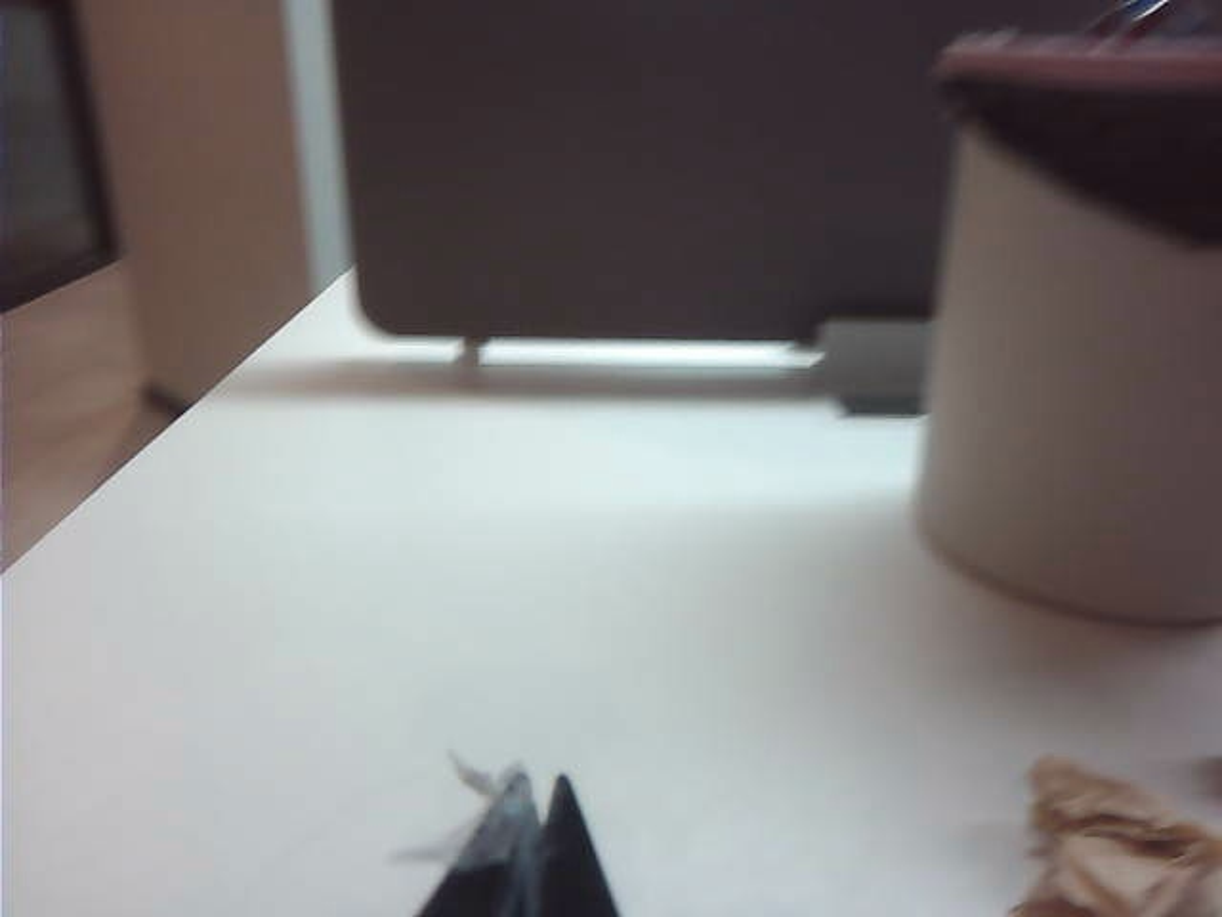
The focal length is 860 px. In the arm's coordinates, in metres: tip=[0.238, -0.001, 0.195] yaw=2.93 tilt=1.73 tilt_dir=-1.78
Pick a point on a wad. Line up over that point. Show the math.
Wad: pixel (1117, 860)
Going straight down, the gripper lands: below the picture
Error right in the picture ~ 0.177 m
Error up in the picture ~ 0.149 m
Picture right, in the arm's axes = (cos(yaw), sin(yaw)) = (cos(2.93), sin(2.93)) = (-0.978, 0.210)
Picture up, in the arm's axes = (-sin(yaw), cos(yaw)) = (-0.210, -0.978)
Move = error right * picture right + error up * picture up = 0.177 * (-0.978, 0.210) + 0.149 * (-0.210, -0.978) = (-0.204, -0.109) m
Target = tip + move = (0.238, -0.001) + (-0.204, -0.109) = (0.034, -0.110) m
Distance to move = sqrt((-0.204)**2 + (-0.109)**2) = 0.231 m
Lined up before moving (within 0.02 m)? 0.231 >= 0.02, so no
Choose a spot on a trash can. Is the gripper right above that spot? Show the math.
Trash can: pixel (1081, 381)
Going straight down, the gripper lands: below the picture
Error right in the picture ~ 0.220 m
Error up in the picture ~ 0.317 m
Picture right, in the arm's axes = (cos(yaw), sin(yaw)) = (cos(2.93), sin(2.93)) = (-0.978, 0.210)
Picture up, in the arm's axes = (-sin(yaw), cos(yaw)) = (-0.210, -0.978)
Move = error right * picture right + error up * picture up = 0.220 * (-0.978, 0.210) + 0.317 * (-0.210, -0.978) = (-0.282, -0.264) m
Target = tip + move = (0.238, -0.001) + (-0.282, -0.264) = (-0.044, -0.265) m
Distance to move = sqrt((-0.282)**2 + (-0.264)**2) = 0.386 m
Lined up (within 0.02 m)? 0.386 >= 0.02, so no
